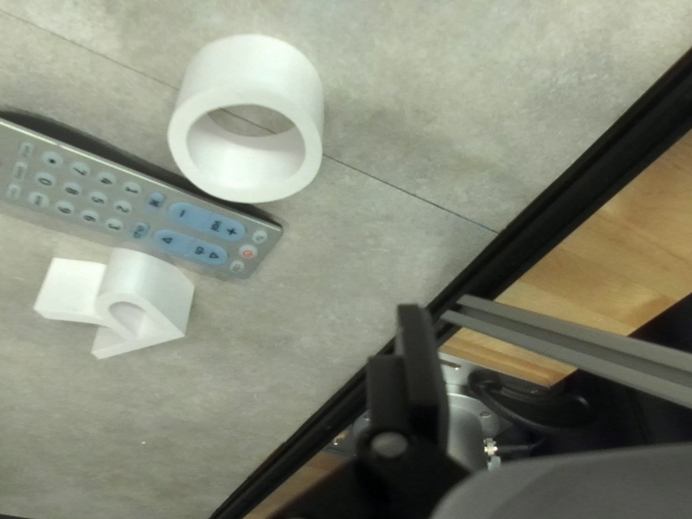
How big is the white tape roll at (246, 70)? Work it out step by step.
Actual size ≈ 7.2 cm
Edge pixels: (242, 201), (249, 34)
Apparent size = √((249 - 242)² + (201 - 34)²) = 167 px
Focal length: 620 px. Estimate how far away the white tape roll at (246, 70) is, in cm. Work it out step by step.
Distance from the camera = focal length · actual size / apparent size = 620 · 7.2 / 167 = 26.7 cm
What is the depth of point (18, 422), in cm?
53.8
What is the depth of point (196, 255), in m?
0.349
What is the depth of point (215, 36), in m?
0.272
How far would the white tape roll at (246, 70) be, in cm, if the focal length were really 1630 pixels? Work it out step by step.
Distance from the camera = focal length · actual size / apparent size = 1630 · 7.2 / 167 = 70.3 cm
